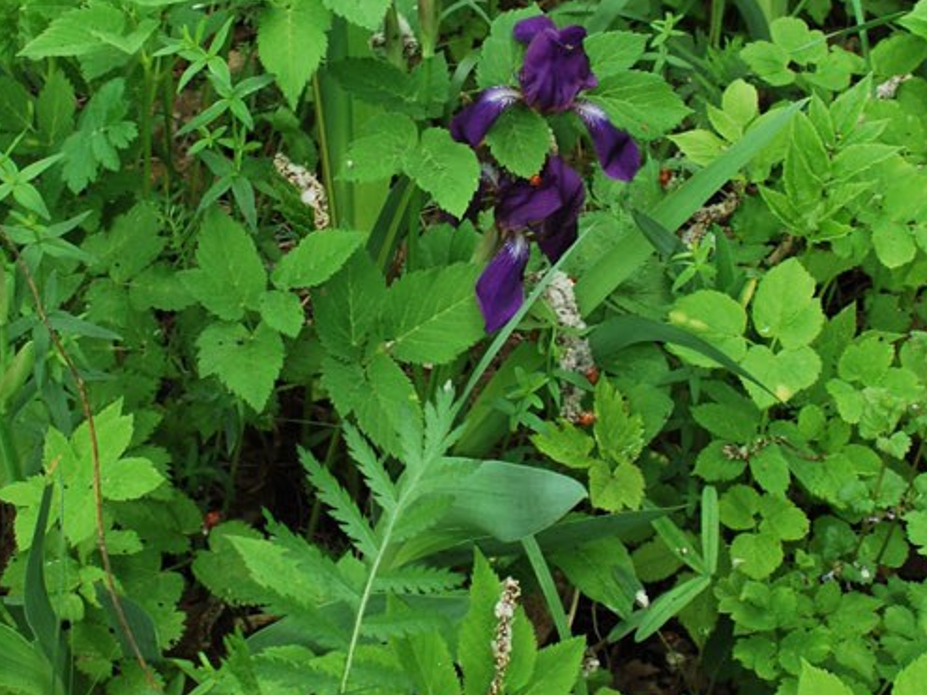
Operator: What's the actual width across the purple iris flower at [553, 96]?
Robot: around 0.078 m
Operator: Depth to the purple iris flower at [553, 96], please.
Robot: around 1.115 m
